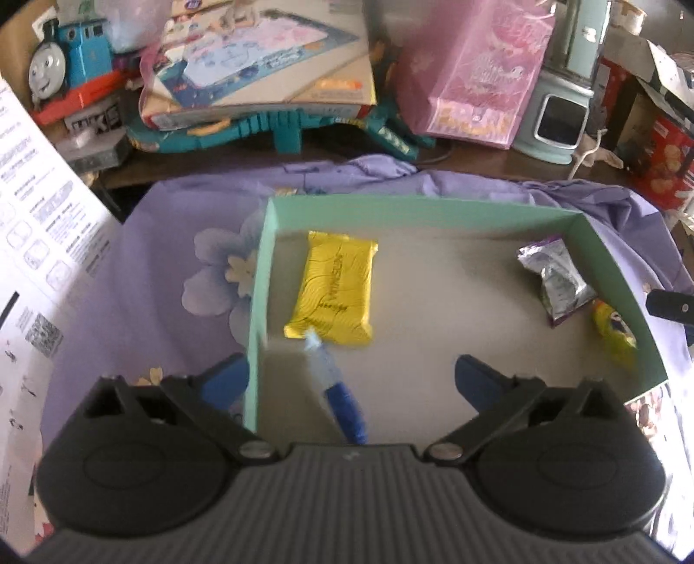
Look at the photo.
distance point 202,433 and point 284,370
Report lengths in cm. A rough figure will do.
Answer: 19 centimetres
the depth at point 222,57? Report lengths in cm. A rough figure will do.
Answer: 34 centimetres
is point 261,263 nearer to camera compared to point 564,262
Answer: Yes
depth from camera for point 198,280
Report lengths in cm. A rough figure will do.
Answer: 30 centimetres
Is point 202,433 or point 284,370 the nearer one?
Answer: Point 202,433
